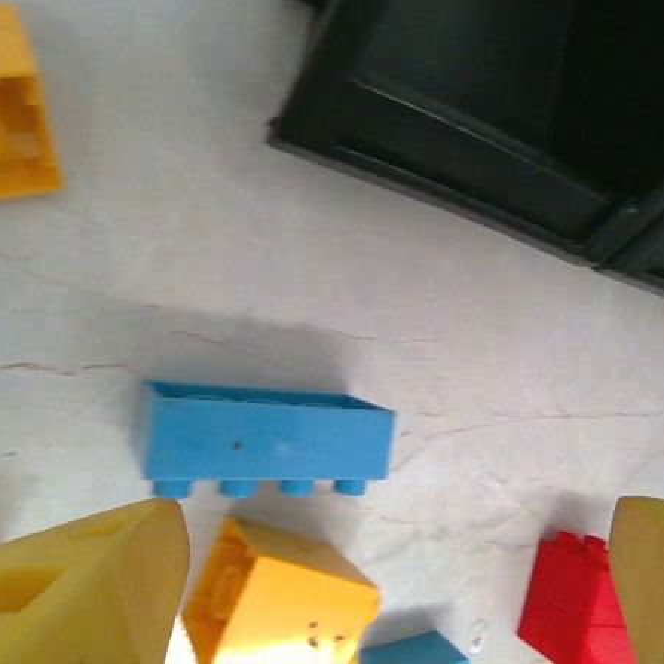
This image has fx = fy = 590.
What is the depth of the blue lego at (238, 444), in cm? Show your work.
Real span ~ 6.3 cm
Edge pixels: (146, 438), (389, 455)
Apparent span = sqrt((389 - 146)**2 + (455 - 438)**2) = 244 px
Depth = focal length * real span / apparent span = 590 * 6.3 / 244 = 15.2 cm
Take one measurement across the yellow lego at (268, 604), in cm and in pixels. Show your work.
Real span ~ 4.9 cm
Edge pixels: (198, 585), (362, 631)
Apparent span = sqrt((362 - 198)**2 + (631 - 585)**2) = 170 px
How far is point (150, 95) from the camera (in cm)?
15.8
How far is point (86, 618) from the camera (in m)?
0.065
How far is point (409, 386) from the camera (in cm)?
20.0
